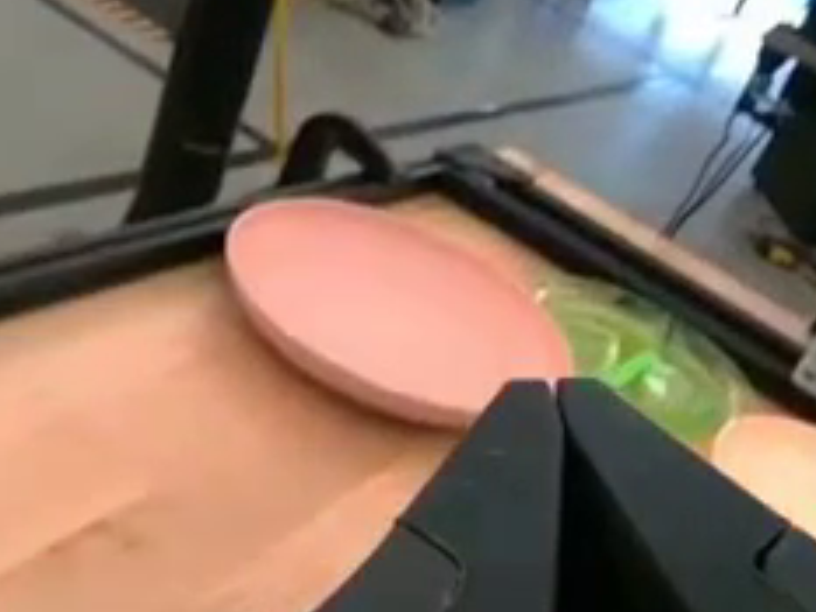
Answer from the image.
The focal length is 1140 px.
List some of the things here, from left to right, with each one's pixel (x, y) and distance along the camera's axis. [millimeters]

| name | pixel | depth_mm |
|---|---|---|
| pink plate | [379, 309] | 630 |
| green bowl | [660, 365] | 705 |

